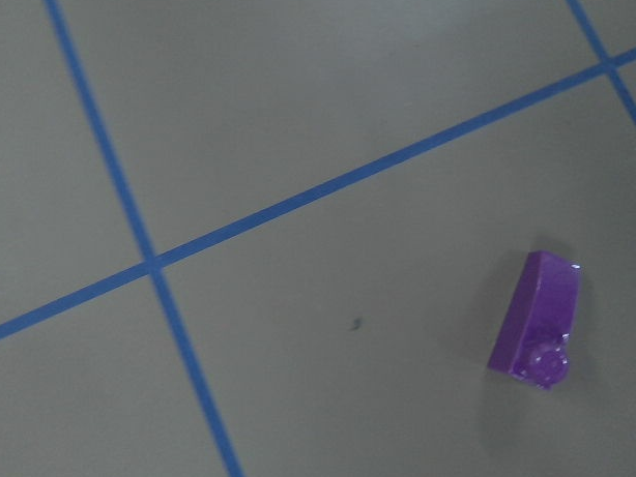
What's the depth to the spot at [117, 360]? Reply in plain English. The z-distance from the camera to the spot at [117, 360] is 35.2 cm.
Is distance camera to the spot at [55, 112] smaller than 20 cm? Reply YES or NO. NO
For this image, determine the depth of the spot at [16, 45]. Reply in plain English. Looking through the camera, the spot at [16, 45] is about 38.6 cm away.
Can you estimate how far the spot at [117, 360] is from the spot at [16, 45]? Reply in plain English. The vector from the spot at [16, 45] to the spot at [117, 360] has a length of 26.4 cm.
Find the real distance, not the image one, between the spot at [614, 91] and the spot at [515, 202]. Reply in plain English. The distance separating the spot at [614, 91] and the spot at [515, 202] is roughly 13.3 cm.
